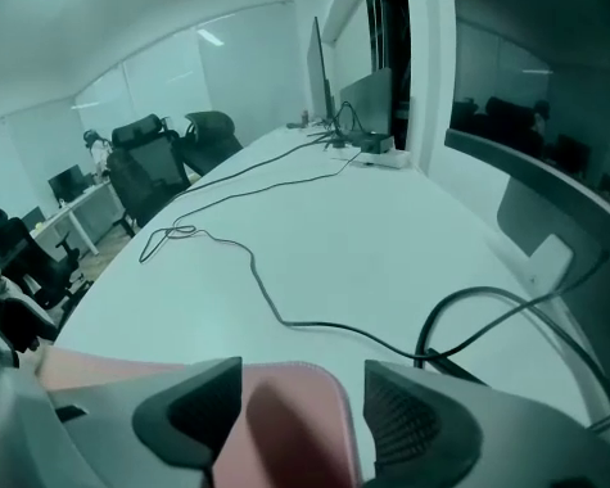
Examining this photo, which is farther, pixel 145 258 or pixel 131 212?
pixel 131 212

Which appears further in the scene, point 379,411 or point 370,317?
point 370,317

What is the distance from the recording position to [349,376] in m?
0.10

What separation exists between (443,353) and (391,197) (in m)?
0.26

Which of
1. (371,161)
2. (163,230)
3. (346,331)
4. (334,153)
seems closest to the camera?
(346,331)

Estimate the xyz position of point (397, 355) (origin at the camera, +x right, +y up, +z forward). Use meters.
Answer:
(0.063, -0.074, 0.110)

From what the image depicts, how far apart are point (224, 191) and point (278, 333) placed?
37.9 centimetres

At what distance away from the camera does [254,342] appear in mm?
131

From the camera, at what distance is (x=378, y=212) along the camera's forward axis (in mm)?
269

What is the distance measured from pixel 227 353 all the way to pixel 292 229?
0.554 feet

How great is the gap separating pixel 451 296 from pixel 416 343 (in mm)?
59

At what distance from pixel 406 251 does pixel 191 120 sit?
39.42 inches

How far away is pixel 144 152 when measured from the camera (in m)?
1.04

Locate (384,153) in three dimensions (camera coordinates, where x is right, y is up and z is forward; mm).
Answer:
(189, 221, 434)

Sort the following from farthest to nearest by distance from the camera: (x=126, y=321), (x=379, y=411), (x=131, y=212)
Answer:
1. (x=131, y=212)
2. (x=126, y=321)
3. (x=379, y=411)

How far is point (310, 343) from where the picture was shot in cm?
12.7

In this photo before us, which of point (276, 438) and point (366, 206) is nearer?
point (276, 438)

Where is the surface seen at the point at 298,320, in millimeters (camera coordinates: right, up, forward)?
(-5, -60, 144)

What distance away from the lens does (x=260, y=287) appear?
17.8 centimetres

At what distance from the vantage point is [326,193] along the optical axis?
34.1cm

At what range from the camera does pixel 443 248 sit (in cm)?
19.3

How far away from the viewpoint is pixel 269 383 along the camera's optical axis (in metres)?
0.10

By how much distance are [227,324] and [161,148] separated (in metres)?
1.50
